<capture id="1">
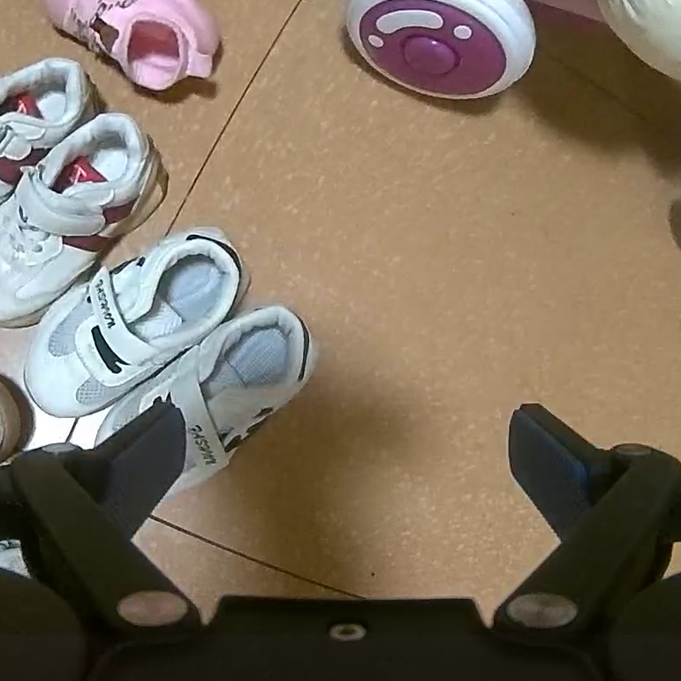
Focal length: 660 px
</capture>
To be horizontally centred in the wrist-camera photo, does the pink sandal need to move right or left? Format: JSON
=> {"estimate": "right"}
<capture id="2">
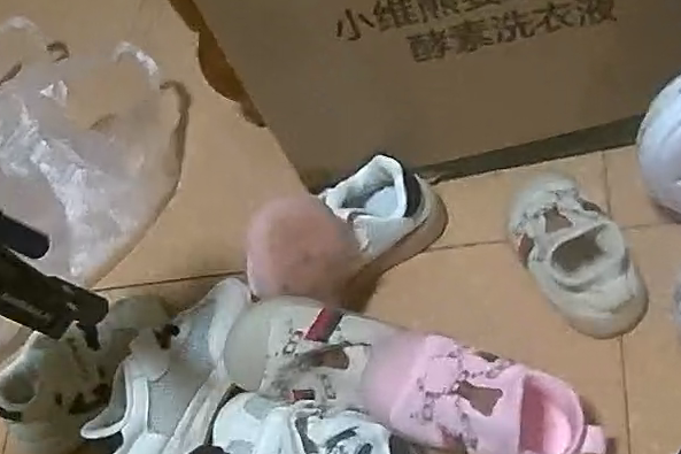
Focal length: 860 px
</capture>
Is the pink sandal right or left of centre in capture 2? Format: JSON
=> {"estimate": "right"}
